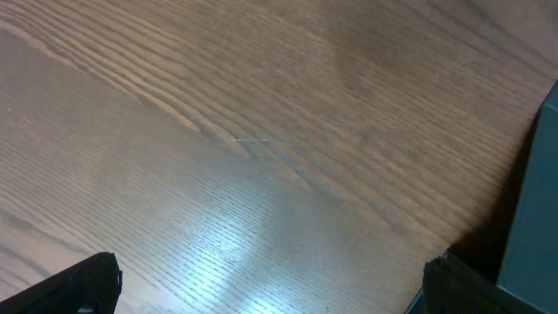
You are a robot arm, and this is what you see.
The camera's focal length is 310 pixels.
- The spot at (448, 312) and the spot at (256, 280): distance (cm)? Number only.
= 27.5
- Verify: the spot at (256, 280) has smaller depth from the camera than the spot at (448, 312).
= No
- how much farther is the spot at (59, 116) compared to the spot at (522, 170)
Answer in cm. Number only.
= 4.5
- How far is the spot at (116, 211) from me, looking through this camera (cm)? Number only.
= 34.6
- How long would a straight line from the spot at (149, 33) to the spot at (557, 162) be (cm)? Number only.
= 41.7
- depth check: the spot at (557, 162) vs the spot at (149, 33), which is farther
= spot at (149, 33)
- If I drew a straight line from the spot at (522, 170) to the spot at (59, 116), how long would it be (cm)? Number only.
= 49.0
